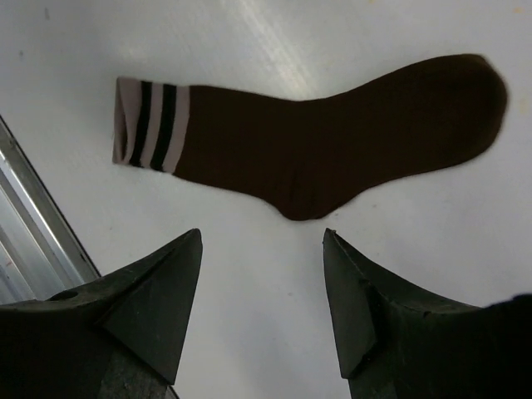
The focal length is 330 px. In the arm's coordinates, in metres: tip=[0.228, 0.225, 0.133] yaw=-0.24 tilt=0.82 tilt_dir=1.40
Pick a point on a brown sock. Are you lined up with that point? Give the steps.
Brown sock: at (302, 155)
Spot straight below the gripper: (279, 211)
Gap right in the image ≈ 0.019 m
Gap up in the image ≈ 0.045 m
Image right, in the arm's axes = (cos(yaw), sin(yaw)) = (cos(-0.24), sin(-0.24)) = (0.971, -0.238)
Image up, in the arm's axes = (-sin(yaw), cos(yaw)) = (0.238, 0.971)
Move = gap right × image right + gap up × image up = 0.019 × (0.971, -0.238) + 0.045 × (0.238, 0.971) = (0.029, 0.039) m
Goal = tip + move = (0.228, 0.225) + (0.029, 0.039) = (0.257, 0.264) m
Length of the move = √(0.029² + 0.039²) = 0.049 m
Lined up (within 0.02 m)? 0.049 ≥ 0.02, so no
